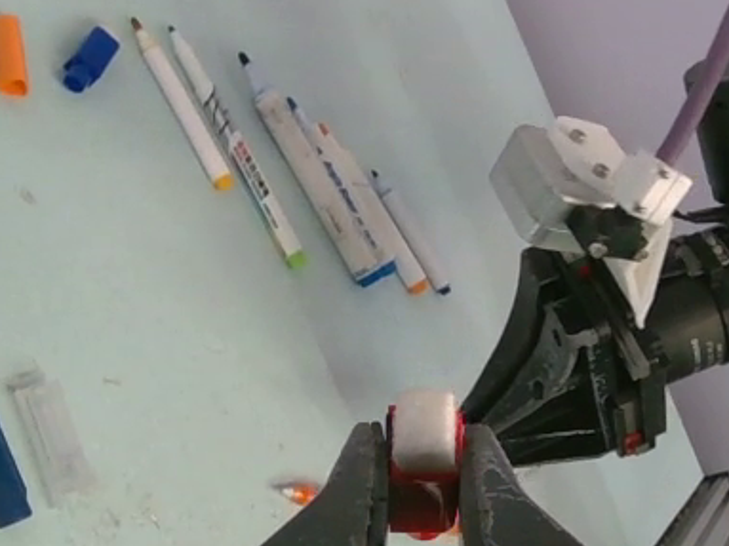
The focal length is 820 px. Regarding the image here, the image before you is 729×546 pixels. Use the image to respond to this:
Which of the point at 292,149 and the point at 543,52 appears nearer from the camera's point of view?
the point at 292,149

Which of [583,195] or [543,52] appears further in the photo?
[543,52]

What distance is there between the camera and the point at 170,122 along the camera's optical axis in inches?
15.70

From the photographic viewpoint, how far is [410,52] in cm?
60.6

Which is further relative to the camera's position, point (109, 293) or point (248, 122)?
point (248, 122)

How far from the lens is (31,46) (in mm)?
357

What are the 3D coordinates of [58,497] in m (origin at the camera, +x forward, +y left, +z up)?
(0.287, 0.105, -0.078)

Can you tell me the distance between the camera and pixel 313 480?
0.376 m

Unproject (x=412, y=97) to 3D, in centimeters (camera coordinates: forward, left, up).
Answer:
(58.1, -3.5, 12.1)

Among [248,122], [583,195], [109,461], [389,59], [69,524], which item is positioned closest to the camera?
[583,195]

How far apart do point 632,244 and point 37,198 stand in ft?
0.737

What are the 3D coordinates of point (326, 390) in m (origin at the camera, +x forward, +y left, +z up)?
(0.406, 0.018, -0.059)

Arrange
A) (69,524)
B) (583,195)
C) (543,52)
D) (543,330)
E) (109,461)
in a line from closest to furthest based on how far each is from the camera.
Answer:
(583,195), (69,524), (109,461), (543,330), (543,52)

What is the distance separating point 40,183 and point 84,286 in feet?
0.143

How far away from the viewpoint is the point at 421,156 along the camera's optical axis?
0.560 m

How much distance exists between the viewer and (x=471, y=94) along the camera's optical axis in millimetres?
653

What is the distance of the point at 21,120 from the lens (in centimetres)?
34.0

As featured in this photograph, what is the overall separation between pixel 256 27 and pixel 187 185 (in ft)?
0.432

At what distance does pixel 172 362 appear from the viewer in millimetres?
345

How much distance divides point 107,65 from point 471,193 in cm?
29.1

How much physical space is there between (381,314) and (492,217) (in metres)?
0.176

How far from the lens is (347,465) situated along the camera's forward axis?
0.118 meters

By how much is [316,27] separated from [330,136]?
8.7cm
